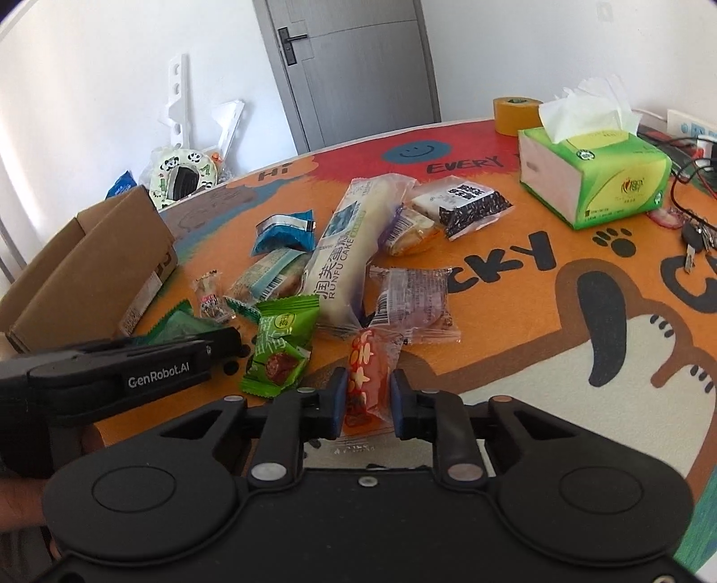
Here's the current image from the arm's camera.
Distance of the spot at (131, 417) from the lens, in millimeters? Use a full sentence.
The spot at (131, 417) is at a depth of 185 mm.

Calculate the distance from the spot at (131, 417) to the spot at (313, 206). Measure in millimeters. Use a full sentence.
As the crow flies, the spot at (131, 417) to the spot at (313, 206) is 275 mm.

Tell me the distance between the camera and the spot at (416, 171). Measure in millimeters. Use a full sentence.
The spot at (416, 171) is at a depth of 367 mm.

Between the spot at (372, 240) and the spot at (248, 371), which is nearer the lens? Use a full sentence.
Of the two, the spot at (248, 371) and the spot at (372, 240), the one nearest the camera is the spot at (248, 371).

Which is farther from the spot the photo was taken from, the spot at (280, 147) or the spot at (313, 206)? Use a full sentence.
In terms of distance to the camera, between the spot at (280, 147) and the spot at (313, 206) the larger belongs to the spot at (280, 147).

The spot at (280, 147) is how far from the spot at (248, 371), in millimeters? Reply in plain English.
Straight-line distance, the spot at (248, 371) to the spot at (280, 147): 1857 mm.

